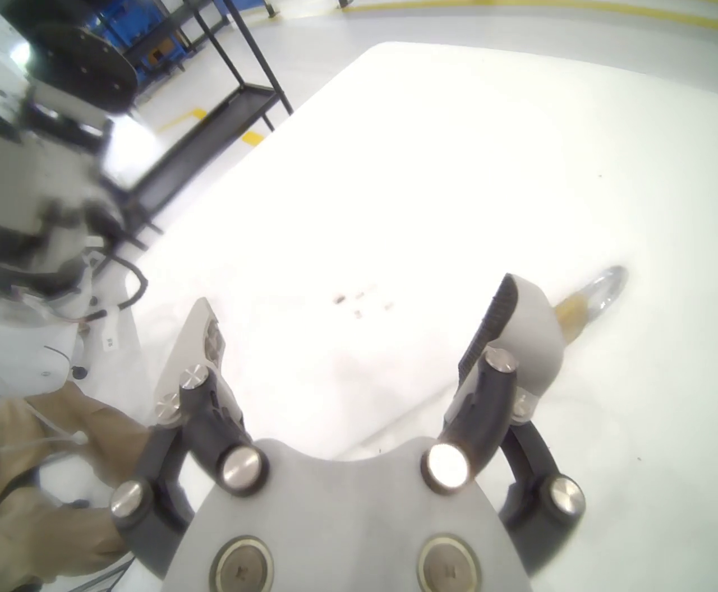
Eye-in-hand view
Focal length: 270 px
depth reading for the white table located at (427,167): 28.5cm.
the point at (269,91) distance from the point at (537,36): 136.0cm.
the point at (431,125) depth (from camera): 31.3cm.
